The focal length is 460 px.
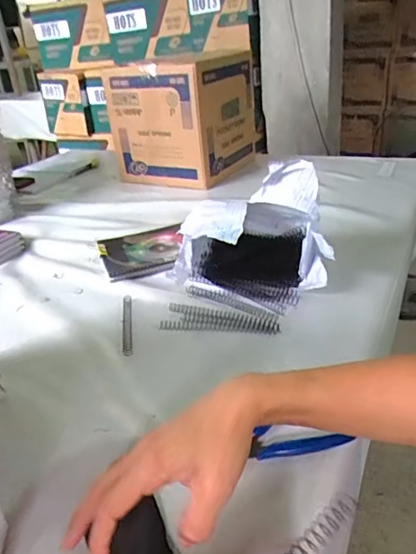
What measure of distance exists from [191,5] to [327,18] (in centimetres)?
49.4

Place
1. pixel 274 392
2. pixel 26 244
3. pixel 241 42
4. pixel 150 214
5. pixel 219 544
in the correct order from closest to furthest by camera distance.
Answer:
pixel 274 392 → pixel 219 544 → pixel 26 244 → pixel 150 214 → pixel 241 42

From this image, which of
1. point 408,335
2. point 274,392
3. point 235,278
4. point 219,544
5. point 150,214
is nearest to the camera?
point 274,392

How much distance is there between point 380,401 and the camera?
1.044 feet

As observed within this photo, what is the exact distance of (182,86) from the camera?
1.005 m

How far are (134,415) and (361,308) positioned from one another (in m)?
0.337

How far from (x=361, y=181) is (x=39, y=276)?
0.708m

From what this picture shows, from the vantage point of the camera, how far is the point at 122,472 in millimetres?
311

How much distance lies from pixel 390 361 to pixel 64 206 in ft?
2.999

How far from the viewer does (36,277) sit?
2.612 feet

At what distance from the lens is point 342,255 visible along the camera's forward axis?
78.7 cm

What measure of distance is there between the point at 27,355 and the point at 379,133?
6.687 ft

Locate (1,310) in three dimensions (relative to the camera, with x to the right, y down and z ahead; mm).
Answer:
(-322, 53, 717)

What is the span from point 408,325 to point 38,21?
195.7cm

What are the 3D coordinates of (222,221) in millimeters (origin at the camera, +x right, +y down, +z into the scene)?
(21, -78, 651)

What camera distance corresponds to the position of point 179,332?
0.615 metres

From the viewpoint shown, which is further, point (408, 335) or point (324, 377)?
point (408, 335)

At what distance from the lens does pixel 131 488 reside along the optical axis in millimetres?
300

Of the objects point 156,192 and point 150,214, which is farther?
point 156,192

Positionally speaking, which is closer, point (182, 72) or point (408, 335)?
point (182, 72)

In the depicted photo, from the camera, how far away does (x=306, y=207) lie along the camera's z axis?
648 millimetres

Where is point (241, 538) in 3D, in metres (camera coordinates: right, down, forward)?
(0.026, 0.201, 0.355)

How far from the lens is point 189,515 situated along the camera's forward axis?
0.289m
